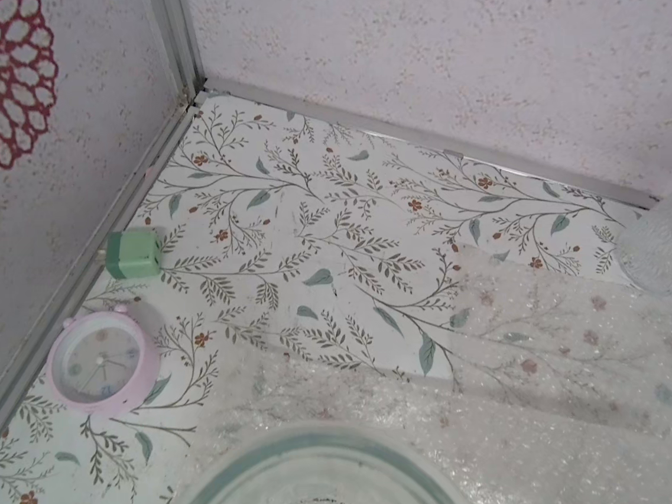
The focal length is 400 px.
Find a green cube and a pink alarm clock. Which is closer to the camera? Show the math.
Green cube: at (132, 247), depth ≈ 38.8 cm
Pink alarm clock: at (104, 358), depth ≈ 34.3 cm
Compare the depths: 34.3 < 38.8
Closer: pink alarm clock
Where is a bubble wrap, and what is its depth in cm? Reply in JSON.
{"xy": [613, 420], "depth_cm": 35.7}
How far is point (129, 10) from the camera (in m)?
0.443
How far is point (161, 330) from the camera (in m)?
0.382
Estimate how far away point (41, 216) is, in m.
0.409
